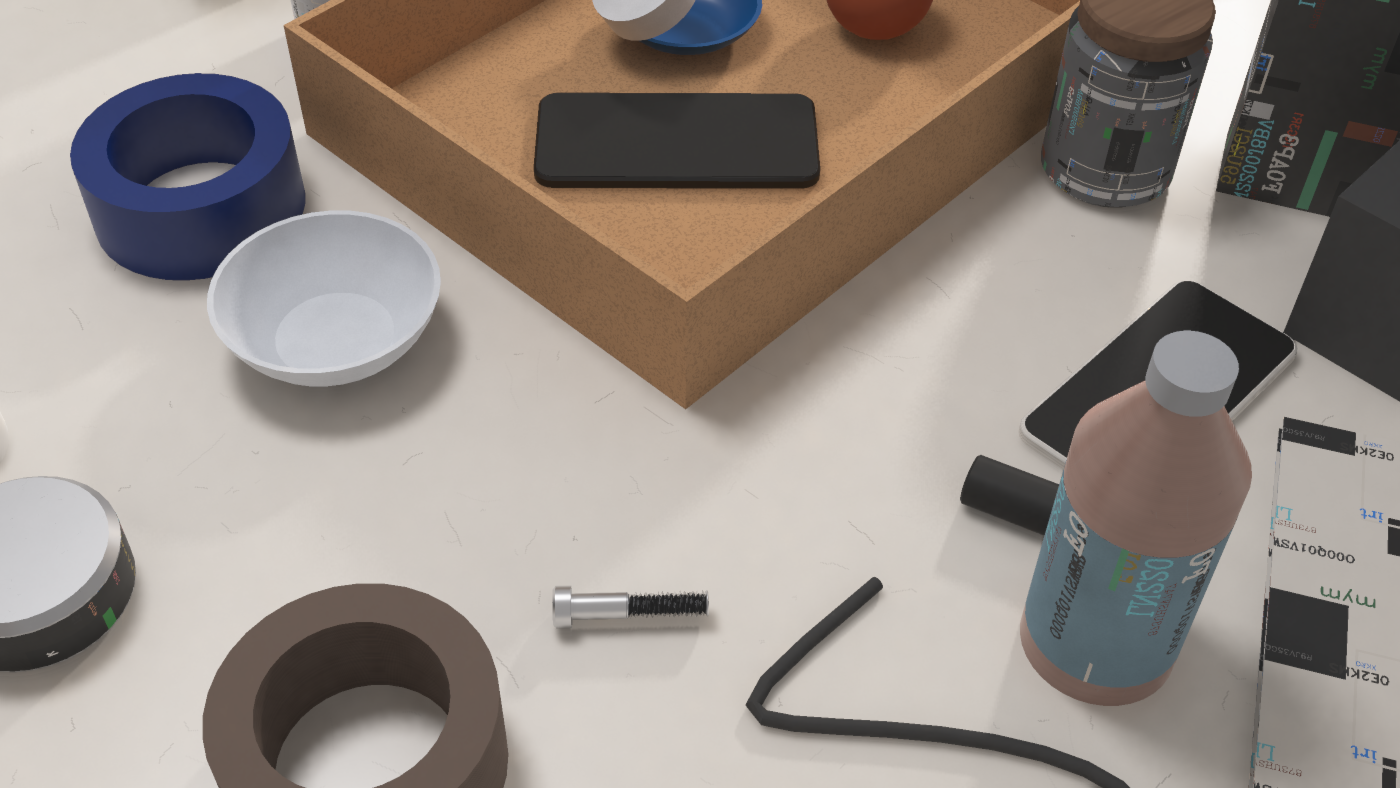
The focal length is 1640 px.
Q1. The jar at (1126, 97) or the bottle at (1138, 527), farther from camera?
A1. the jar

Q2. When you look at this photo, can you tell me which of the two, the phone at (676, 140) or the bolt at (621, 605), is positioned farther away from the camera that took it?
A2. the phone

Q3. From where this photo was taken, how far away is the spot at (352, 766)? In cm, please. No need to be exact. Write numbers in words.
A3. sixty-seven centimetres

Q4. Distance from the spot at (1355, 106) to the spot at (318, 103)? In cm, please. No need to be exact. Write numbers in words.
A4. fifty-five centimetres

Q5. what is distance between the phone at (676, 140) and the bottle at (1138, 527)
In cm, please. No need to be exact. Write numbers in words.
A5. forty-one centimetres

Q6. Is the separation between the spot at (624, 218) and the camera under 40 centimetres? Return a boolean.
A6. false

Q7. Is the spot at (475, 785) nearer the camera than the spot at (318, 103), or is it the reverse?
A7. the spot at (475, 785)

